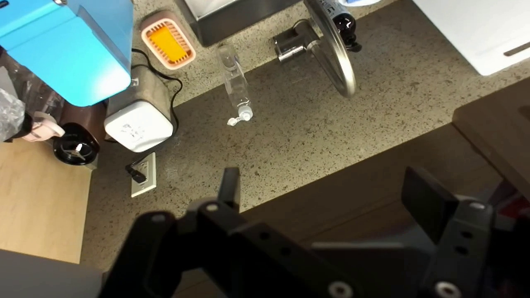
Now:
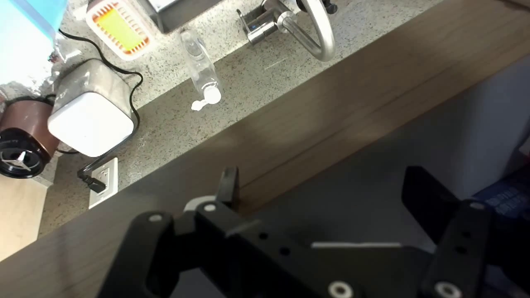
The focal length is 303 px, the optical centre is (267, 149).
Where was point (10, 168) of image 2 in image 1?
[69, 156]
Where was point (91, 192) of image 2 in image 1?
[132, 181]
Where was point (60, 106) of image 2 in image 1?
[114, 109]
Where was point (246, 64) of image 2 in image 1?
[274, 80]
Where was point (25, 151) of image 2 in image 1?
[81, 144]
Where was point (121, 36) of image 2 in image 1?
[168, 49]
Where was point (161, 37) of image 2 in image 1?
[201, 50]
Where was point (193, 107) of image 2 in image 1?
[228, 123]
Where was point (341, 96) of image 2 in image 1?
[360, 191]
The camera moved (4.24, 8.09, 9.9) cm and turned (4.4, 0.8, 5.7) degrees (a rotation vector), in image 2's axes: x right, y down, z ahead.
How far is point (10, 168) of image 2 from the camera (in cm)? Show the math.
Same point in image 1: (69, 156)
Lens distortion: small
Without the rotation = (69, 156) rotated by (-4.4, -0.8, -5.7) degrees = (64, 200)
Parallax in x = 64 − 10 = 54 px
Pixels from centre = 64 − 267 = -203 px
Depth = (focal length × move right − pixels from centre × move ahead) / parallax = (303 × 4.24 − (-203) × 9.9) / 54 = (1284.72 − (-2009.7)) / 54 = 3294.42 / 54 = 61.0 cm
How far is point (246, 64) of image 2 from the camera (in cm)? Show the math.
Same point in image 1: (274, 80)
Lens distortion: small
Without the rotation = (274, 80) rotated by (-4.4, -0.8, -5.7) degrees = (264, 104)
Parallax in y = 104 − 64 = 40 px
Pixels from centre = 104 − 149 = -45 px
Depth = (focal length × move down − pixels from centre × move ahead) / parallax = (303 × 8.09 − (-45) × 9.9) / 40 = (2451.27 − (-445.5)) / 40 = 2896.77 / 40 = 72.4 cm
